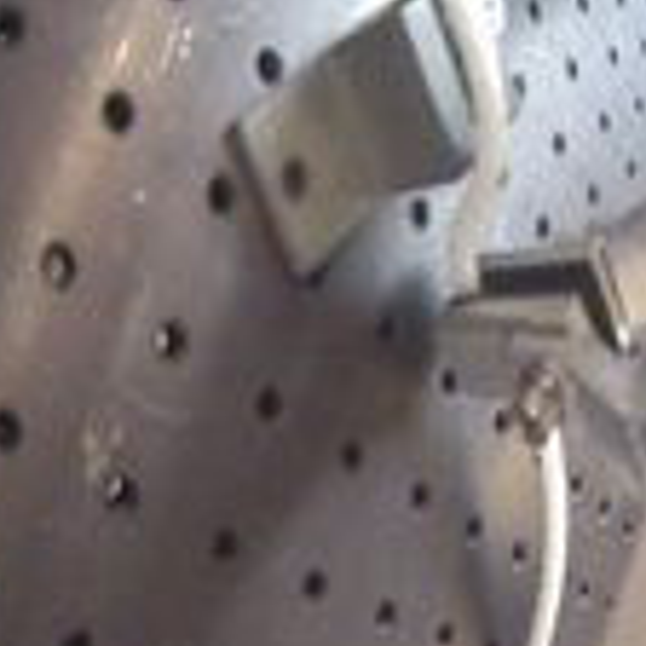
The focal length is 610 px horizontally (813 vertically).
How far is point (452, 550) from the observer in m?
0.17

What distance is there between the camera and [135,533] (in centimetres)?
11.5

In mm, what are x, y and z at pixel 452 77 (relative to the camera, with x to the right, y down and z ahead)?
(28, -39, 124)

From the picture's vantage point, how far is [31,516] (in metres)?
0.10

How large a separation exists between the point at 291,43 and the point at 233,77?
0.054 ft

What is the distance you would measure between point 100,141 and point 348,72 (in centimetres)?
5.7

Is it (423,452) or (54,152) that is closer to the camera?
(54,152)

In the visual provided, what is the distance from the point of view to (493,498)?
0.578 ft

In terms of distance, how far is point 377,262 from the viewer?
0.485 ft

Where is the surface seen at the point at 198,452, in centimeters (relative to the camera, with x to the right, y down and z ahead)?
(-2.6, 2.0, 12.2)

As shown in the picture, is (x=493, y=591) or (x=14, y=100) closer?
(x=14, y=100)

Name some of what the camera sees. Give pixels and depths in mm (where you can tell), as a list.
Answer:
- cable (550, 539)
- grey bracket (366, 135): 139 mm

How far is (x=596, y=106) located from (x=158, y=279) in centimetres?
17.2

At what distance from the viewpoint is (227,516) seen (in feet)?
0.41

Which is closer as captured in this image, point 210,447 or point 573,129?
point 210,447

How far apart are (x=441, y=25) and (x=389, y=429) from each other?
0.07m

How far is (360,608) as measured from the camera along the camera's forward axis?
14.8cm

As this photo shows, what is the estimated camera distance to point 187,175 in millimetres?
119
